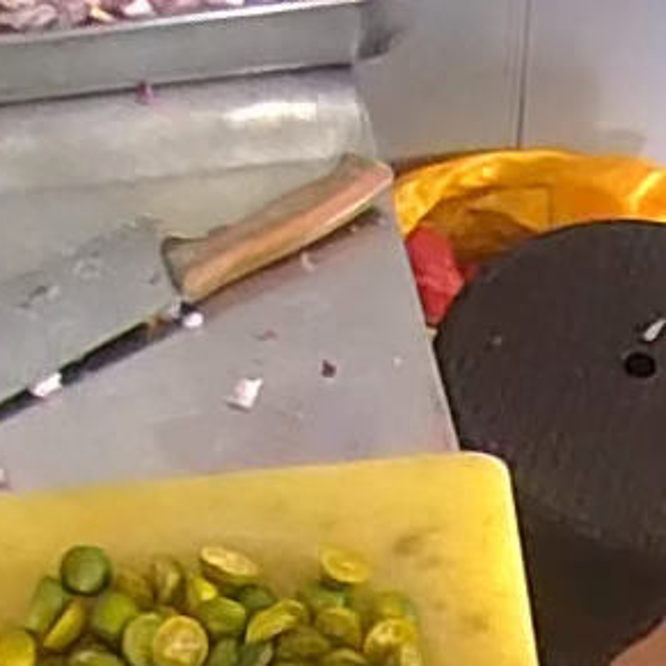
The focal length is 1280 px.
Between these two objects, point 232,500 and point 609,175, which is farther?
point 609,175

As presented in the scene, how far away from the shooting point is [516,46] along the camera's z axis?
1316 mm

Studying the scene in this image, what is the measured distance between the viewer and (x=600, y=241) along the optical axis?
1.007 m

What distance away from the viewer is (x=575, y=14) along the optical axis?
4.235 ft

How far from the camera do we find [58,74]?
0.871m

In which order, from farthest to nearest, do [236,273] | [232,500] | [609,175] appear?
[609,175], [236,273], [232,500]

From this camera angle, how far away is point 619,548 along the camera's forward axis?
2.877 feet

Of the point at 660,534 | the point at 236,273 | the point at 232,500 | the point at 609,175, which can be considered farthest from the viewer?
the point at 609,175

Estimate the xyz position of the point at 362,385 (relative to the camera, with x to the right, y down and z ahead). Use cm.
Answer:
(1.7, 2.9, 71.6)

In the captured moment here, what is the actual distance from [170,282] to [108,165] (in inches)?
7.48

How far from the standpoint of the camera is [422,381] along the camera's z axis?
71.2 centimetres

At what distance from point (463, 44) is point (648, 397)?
508 millimetres

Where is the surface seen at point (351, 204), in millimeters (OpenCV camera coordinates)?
(11, -78, 779)

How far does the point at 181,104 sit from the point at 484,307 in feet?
0.895

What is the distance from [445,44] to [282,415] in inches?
27.63

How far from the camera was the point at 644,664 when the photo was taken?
1.571ft

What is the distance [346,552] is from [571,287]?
432mm

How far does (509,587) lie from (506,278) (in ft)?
1.353

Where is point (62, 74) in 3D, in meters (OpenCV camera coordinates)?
(-0.184, -0.176, 0.872)

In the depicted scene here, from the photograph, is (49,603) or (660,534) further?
(660,534)

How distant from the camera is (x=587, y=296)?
3.201 feet

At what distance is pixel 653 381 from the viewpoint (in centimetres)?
94.6

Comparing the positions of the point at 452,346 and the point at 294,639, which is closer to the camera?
the point at 294,639
